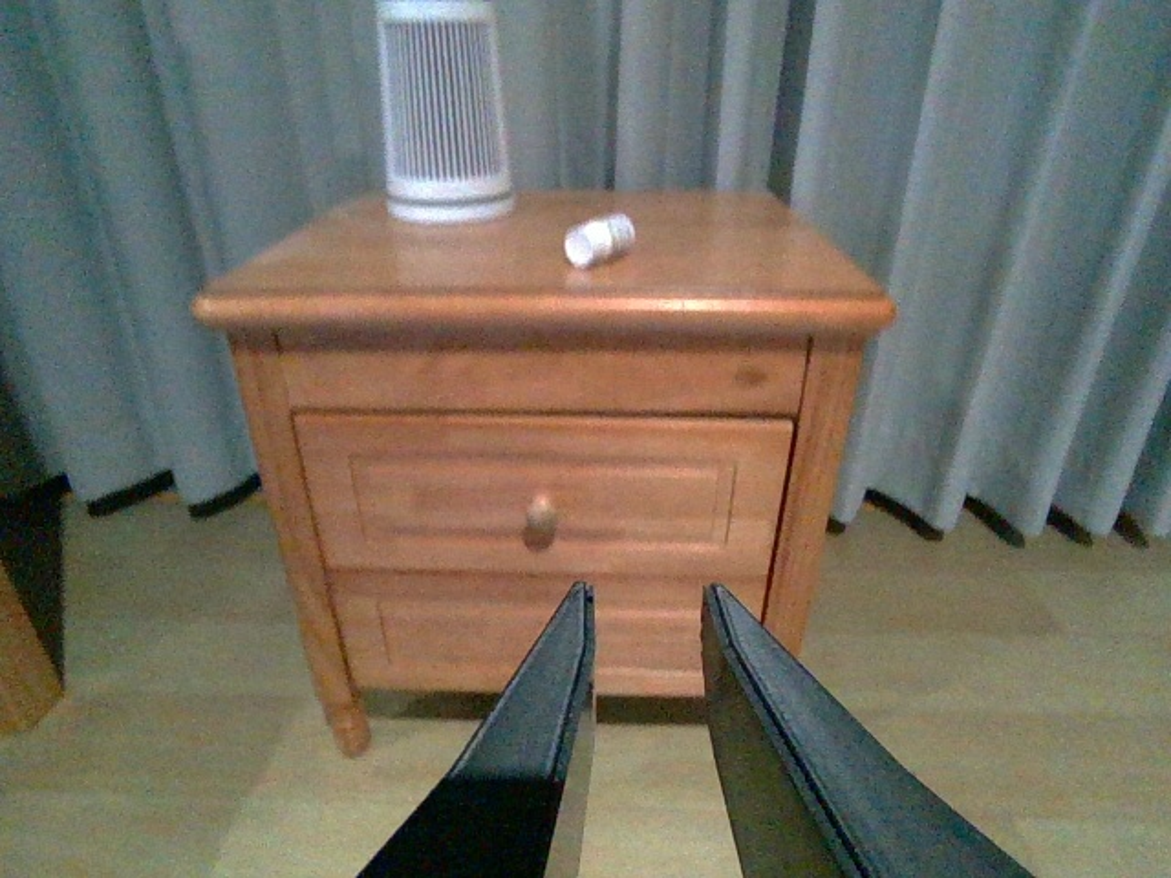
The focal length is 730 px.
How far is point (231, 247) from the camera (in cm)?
91.6
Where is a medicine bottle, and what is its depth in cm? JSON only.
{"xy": [601, 240], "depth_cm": 54.3}
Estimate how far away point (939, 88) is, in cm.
77.4
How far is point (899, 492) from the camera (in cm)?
111.4
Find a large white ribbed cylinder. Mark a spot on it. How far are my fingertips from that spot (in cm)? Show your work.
Where the fingertips would meet: at (643, 611), depth ≈ 10.0 cm
Large white ribbed cylinder: at (443, 112), depth ≈ 65.6 cm
Ahead = object depth - fingertip depth = 65.6 - 10.0 = 55.6 cm
Right of the fingertips ≈ -13.7 cm
Down from the fingertips ≈ -32.6 cm
Straight-line distance = √(ahead² + right² + down²) = √(55.6² + (-13.7)² + (-32.6)²) = 65.9 cm
